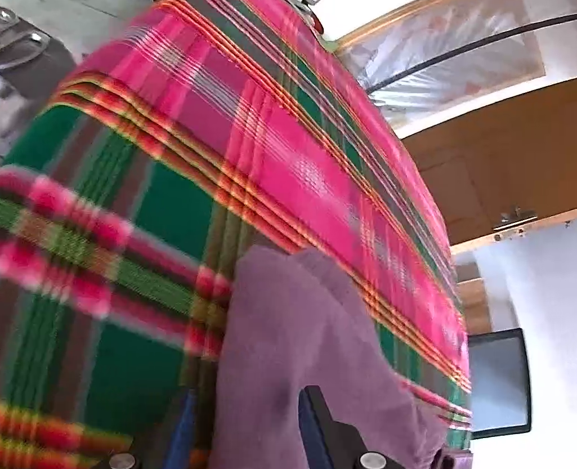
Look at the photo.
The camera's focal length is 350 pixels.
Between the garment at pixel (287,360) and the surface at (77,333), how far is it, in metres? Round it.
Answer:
Estimated: 0.08 metres.
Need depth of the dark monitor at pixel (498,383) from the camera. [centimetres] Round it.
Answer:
Around 112 centimetres.
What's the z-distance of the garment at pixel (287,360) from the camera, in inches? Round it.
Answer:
Depth: 5 inches.
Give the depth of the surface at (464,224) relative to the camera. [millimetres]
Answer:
The surface at (464,224) sits about 1195 millimetres away.
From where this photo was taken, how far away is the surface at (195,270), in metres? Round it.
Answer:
Roughly 0.14 metres from the viewpoint.
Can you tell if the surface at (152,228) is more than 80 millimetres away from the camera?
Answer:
yes
